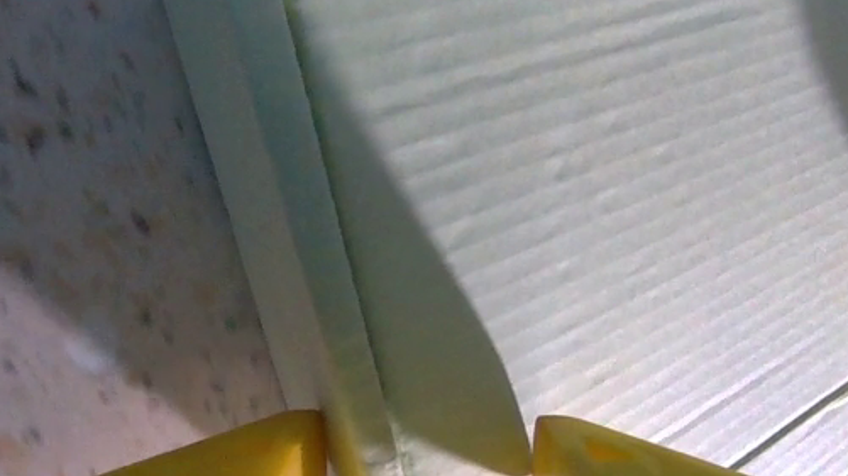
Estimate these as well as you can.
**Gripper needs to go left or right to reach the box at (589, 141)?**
Right, I think.

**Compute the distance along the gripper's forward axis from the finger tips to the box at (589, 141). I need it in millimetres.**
It's 15 millimetres.

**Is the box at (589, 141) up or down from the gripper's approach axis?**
It's up in the gripper's frame.

